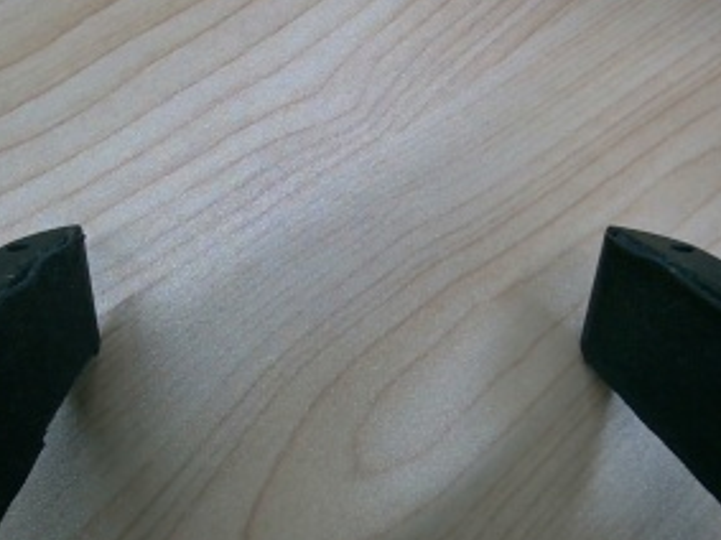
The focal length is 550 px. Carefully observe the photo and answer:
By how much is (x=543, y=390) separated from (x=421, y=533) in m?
0.032

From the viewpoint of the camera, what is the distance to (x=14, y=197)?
0.102 m

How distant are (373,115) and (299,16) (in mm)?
33

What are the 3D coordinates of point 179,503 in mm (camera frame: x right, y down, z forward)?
(-29, 37, 86)

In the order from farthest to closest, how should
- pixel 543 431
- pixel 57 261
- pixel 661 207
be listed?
1. pixel 661 207
2. pixel 543 431
3. pixel 57 261

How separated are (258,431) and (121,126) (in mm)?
69

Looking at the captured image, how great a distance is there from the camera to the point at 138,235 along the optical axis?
4.03 inches

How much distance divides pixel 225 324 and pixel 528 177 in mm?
68

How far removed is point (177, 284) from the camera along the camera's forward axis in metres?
0.100

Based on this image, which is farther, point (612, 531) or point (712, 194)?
point (712, 194)

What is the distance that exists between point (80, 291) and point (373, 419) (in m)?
0.052

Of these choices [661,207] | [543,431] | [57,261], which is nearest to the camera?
[57,261]

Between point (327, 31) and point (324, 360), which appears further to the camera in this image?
point (327, 31)

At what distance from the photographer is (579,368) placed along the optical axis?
10.3cm

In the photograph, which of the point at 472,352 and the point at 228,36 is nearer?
the point at 472,352

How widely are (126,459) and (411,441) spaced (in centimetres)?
4.7

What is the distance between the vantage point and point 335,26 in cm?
12.8

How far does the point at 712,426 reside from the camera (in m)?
0.073

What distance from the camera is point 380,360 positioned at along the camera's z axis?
0.325 feet

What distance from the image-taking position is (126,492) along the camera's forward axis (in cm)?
8.6

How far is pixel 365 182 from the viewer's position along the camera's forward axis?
0.113 meters

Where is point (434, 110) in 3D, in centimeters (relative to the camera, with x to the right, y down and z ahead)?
(1.6, -3.4, 12.1)

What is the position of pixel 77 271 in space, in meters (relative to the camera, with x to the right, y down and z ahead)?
(-0.043, 0.000, 0.079)
